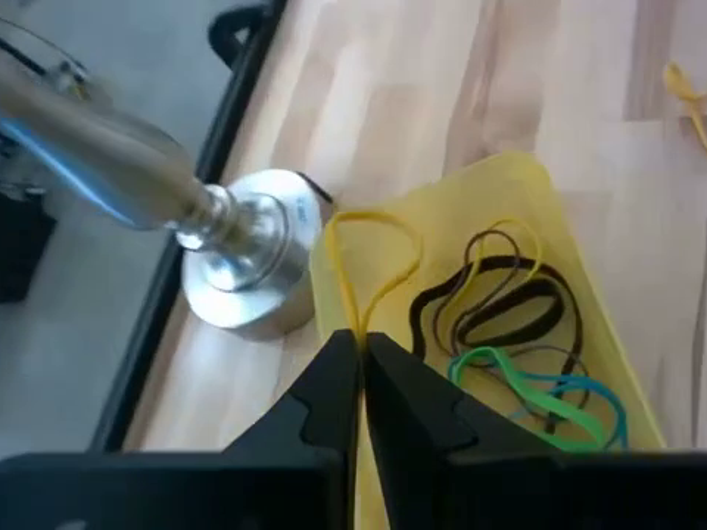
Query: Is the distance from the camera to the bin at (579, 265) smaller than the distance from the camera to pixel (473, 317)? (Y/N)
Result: Y.
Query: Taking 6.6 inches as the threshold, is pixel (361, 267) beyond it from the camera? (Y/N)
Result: Y.
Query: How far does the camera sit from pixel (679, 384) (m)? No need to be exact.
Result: 0.22 meters.
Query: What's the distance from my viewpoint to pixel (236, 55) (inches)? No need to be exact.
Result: 19 inches.
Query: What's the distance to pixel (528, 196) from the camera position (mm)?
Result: 241 millimeters.
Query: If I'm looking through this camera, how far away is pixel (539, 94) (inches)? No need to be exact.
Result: 12 inches.
